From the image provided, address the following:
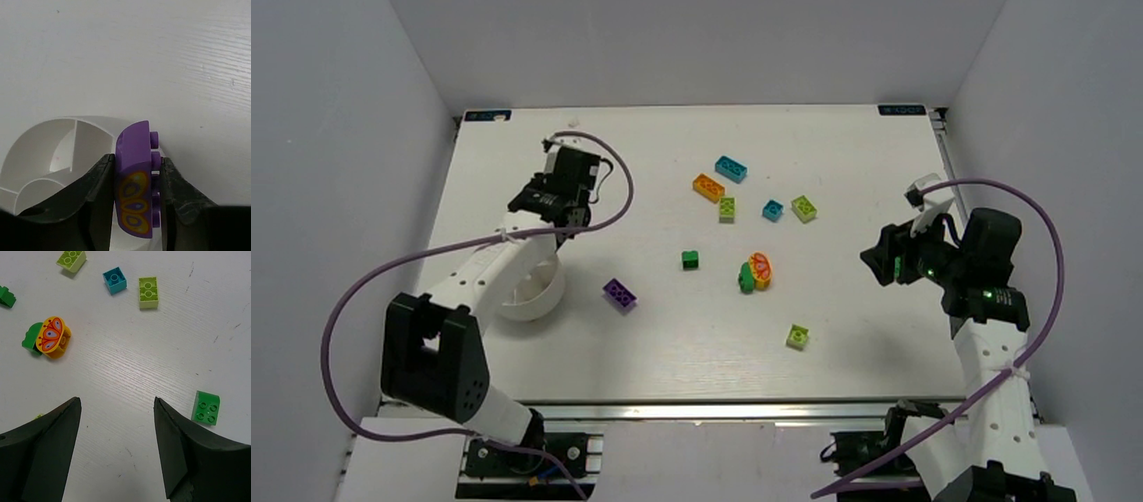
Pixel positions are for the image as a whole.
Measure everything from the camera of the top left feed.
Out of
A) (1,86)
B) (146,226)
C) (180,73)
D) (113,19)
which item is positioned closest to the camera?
(146,226)

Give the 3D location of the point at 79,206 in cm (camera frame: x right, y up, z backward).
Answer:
(-1.3, -2.4, -8.0)

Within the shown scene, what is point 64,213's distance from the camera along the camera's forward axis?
0.073 metres

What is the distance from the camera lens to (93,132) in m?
0.234

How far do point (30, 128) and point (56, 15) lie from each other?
164mm

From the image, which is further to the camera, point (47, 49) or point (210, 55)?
point (47, 49)

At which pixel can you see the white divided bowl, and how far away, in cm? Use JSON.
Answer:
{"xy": [43, 144], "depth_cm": 28.1}

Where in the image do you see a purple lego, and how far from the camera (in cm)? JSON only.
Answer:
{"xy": [136, 183], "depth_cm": 13.3}

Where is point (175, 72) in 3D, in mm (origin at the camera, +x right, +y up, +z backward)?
(52, 55, -277)

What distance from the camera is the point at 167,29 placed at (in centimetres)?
27.8

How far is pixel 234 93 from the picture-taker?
25.5 cm

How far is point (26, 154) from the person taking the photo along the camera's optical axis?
0.267 metres

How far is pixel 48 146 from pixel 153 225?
0.582 feet

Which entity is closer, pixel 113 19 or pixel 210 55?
pixel 210 55

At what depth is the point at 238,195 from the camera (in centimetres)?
25.7

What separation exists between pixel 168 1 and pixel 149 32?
0.037 meters

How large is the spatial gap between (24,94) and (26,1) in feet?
0.374

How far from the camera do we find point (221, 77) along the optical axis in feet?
0.849

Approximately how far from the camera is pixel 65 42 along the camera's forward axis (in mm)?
327
